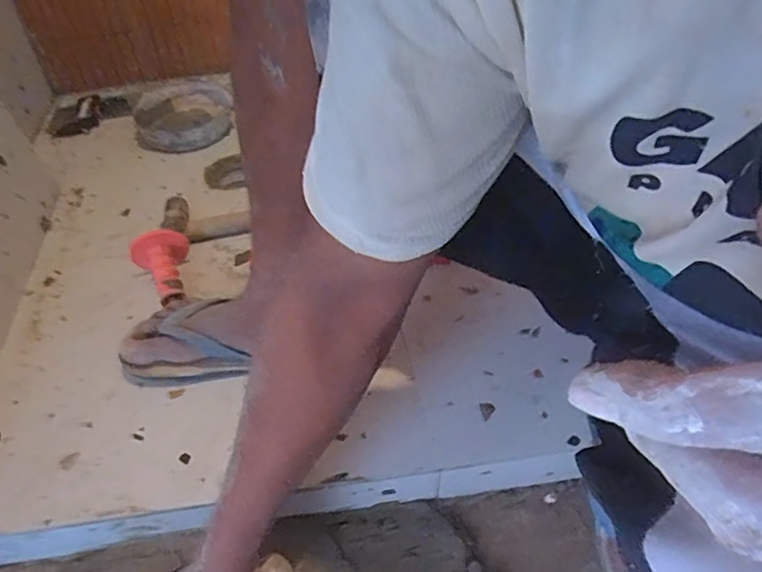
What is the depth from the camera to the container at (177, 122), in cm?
105.1
